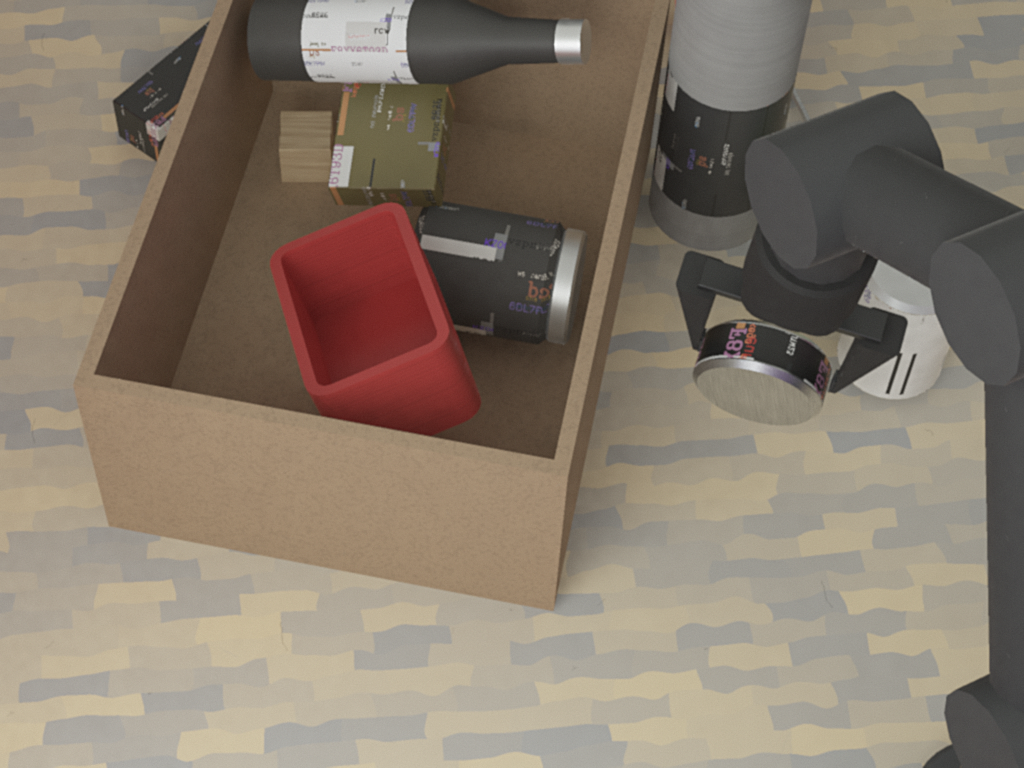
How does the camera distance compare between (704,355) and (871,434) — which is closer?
(704,355)

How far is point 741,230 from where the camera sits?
1.534 meters

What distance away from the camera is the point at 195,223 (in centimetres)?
144.8

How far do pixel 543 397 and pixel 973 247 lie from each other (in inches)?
21.04

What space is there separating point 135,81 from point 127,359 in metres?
0.310

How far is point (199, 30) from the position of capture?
159.3 centimetres

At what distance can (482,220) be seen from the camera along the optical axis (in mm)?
1444

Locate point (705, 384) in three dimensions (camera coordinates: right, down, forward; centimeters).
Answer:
(12.4, 0.0, 135.9)

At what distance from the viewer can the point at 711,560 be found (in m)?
1.404

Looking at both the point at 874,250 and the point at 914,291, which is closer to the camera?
the point at 874,250

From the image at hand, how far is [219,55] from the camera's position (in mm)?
1429

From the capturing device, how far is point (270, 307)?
1.502 m

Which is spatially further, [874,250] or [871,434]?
[871,434]

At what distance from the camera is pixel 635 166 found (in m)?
1.389

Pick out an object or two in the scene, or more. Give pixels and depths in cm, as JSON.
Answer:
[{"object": "cube", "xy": [306, 146], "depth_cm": 153.6}, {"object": "bottle", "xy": [402, 40], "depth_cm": 141.2}]

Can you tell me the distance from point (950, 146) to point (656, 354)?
30.3cm

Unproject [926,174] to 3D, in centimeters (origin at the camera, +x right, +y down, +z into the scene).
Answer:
(20.6, -10.4, 105.2)

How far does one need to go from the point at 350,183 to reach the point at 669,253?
9.86 inches
